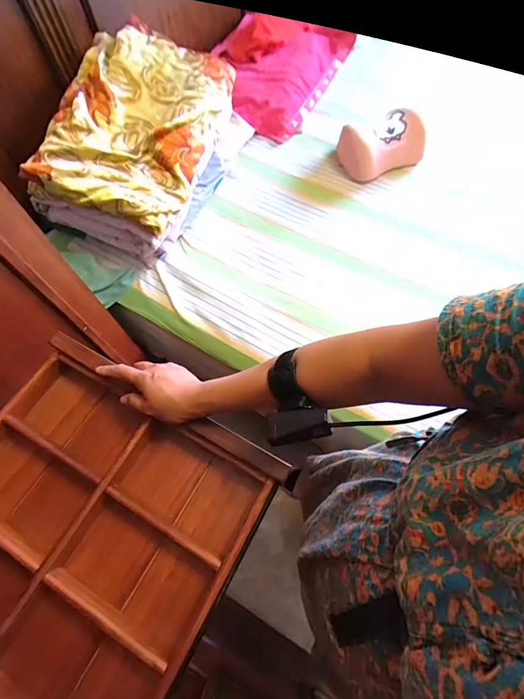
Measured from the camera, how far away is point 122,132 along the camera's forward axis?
2.749 feet

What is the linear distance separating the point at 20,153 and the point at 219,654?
1252 millimetres

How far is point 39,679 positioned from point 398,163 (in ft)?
4.953

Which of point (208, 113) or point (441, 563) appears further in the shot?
point (208, 113)

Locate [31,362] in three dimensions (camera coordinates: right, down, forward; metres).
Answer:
(-0.383, 0.021, 0.580)

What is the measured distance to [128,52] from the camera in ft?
2.754

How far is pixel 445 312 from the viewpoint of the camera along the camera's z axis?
0.941 feet

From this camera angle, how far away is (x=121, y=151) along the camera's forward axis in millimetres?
831

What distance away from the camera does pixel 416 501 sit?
0.258m

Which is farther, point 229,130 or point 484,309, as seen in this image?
point 229,130

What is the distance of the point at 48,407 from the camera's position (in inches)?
20.99

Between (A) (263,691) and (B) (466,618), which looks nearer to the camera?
(B) (466,618)

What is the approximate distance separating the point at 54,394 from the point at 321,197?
3.032ft

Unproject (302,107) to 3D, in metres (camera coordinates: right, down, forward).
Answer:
(0.136, -0.816, 1.162)

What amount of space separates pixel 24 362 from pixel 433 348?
1.968ft

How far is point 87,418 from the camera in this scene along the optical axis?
551 mm

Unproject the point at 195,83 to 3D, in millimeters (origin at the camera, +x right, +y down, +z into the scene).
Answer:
(-168, -675, 876)

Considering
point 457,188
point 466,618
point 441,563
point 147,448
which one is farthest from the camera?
point 457,188

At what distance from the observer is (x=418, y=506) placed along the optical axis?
254 mm

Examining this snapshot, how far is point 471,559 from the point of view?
21.8 cm

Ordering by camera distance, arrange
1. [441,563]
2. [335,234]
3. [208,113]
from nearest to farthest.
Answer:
[441,563]
[208,113]
[335,234]

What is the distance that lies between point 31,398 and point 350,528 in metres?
0.482

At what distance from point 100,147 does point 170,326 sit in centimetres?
45.3
